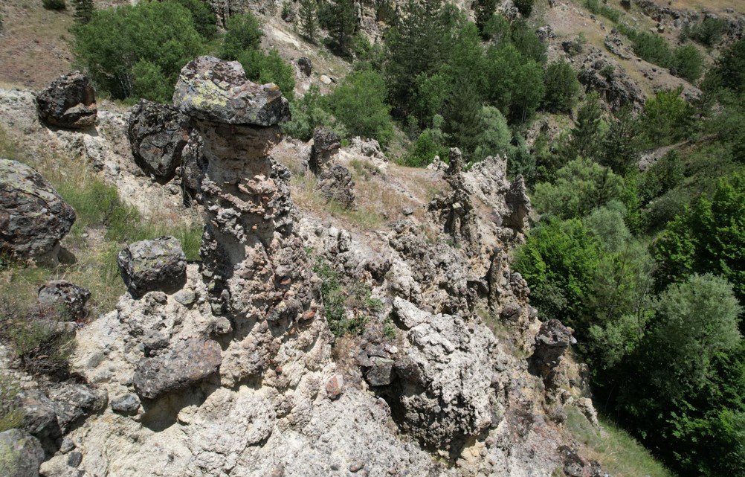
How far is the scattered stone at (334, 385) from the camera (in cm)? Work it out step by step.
Opposite edges: (335, 374), (334, 399)
Actual span ~ 37.9 cm
Apparent span = sqrt((335 - 334)**2 + (399 - 374)**2) = 25 px
Focal length ~ 400 px
Distance = focal length * actual span / apparent span = 400 * 37.9 / 25 = 606.4 cm
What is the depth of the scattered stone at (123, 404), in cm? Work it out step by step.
Opposite edges: (110, 403), (140, 403)
Actual span ~ 33.9 cm
Apparent span = 140 - 110 = 30 px
Distance = focal length * actual span / apparent span = 400 * 33.9 / 30 = 452.0 cm
